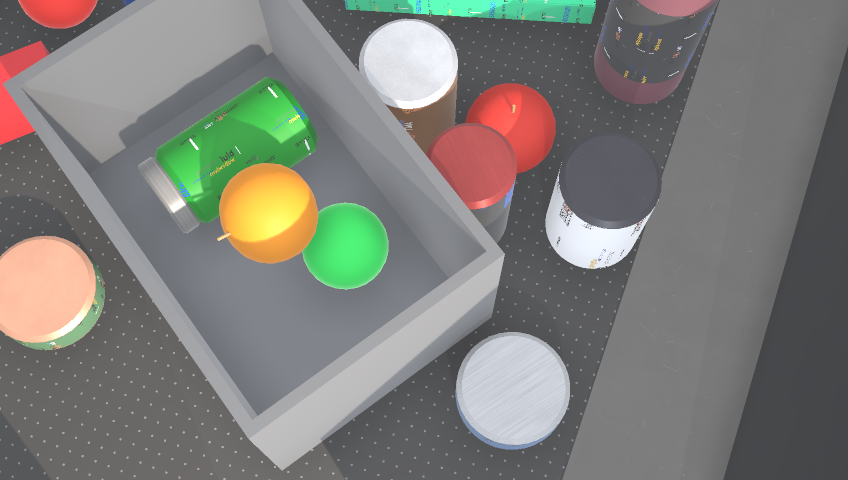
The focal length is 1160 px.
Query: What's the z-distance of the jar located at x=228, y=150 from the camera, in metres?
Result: 0.878 m
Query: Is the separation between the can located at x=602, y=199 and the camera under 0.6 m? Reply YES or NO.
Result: NO
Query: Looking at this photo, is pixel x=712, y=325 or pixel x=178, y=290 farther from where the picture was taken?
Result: Pixel x=712, y=325
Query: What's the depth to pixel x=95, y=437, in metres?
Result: 0.883 m
